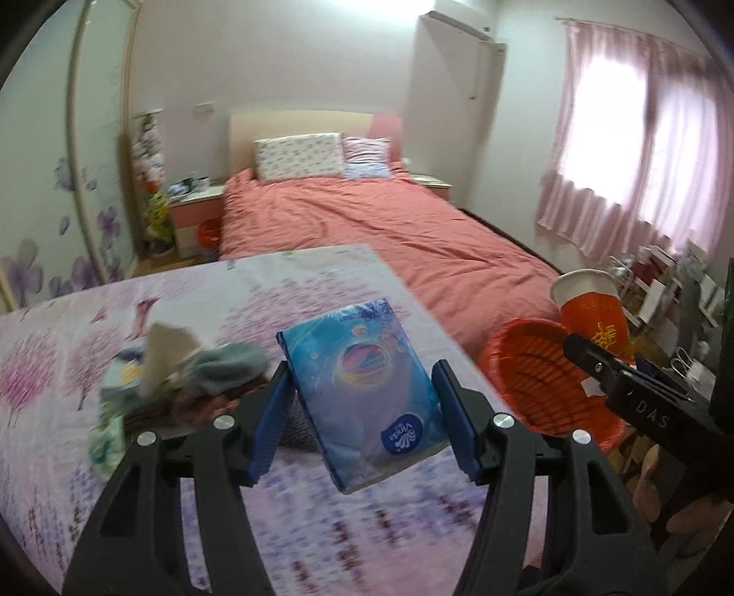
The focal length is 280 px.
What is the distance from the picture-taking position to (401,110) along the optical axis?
7.016 ft

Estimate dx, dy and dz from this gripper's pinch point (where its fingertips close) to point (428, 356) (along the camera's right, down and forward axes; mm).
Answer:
(78, 37, 214)

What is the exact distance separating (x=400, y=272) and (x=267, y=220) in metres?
0.71

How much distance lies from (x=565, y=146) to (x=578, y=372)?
2419mm

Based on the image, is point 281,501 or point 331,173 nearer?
point 281,501

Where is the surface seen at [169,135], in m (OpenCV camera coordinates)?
(-1.495, -1.247, 1.471)

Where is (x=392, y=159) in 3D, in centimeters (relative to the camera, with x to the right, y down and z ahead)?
(23.0, -124.9, 228.3)

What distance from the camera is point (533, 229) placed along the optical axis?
236.7 cm

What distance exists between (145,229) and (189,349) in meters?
2.27

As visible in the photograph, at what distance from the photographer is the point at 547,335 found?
43.3cm

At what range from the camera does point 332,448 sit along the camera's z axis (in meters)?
0.09

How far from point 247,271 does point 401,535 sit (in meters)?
0.44

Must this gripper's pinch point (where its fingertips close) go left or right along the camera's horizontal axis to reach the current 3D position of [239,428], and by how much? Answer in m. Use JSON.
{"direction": "left", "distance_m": 0.036}

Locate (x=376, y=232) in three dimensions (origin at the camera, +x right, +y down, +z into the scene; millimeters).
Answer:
(48, -314, 1282)

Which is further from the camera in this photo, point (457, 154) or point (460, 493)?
point (457, 154)

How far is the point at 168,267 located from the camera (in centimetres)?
168.6

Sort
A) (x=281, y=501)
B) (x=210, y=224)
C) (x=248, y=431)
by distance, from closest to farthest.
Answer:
(x=248, y=431) < (x=281, y=501) < (x=210, y=224)

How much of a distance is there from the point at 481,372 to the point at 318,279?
290mm

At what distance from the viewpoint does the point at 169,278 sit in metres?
0.42

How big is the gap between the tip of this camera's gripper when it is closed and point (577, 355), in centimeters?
13.4

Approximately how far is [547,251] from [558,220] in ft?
1.10

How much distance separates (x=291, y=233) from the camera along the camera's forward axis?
3.835 feet

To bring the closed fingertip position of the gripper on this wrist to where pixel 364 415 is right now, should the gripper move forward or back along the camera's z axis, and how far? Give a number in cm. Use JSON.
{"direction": "back", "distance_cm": 3.5}

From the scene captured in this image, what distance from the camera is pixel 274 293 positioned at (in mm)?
416

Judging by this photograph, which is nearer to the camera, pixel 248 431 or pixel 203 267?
pixel 248 431

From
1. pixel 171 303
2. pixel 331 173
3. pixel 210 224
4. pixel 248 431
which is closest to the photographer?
pixel 248 431

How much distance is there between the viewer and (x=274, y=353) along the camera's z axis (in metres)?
0.32
